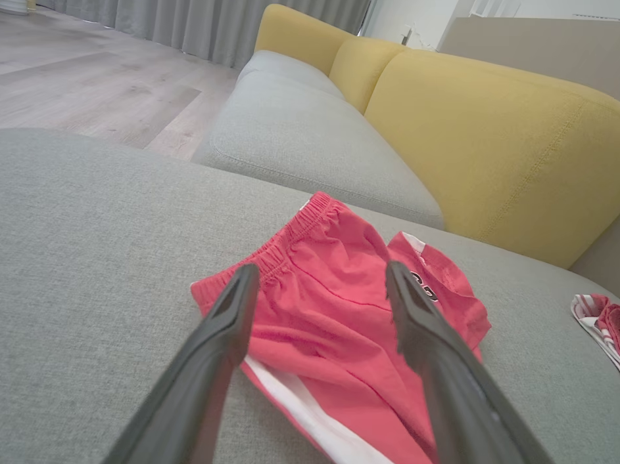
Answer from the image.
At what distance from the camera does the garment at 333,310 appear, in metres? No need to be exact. 0.2 metres
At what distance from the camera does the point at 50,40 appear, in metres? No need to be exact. 2.1 metres
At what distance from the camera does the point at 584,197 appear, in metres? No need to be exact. 0.6 metres
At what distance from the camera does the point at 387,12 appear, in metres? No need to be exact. 2.6 metres
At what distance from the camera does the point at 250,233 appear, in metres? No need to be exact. 0.3 metres
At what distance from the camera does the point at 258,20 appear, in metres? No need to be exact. 3.2 metres
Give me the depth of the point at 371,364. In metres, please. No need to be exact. 0.2 metres
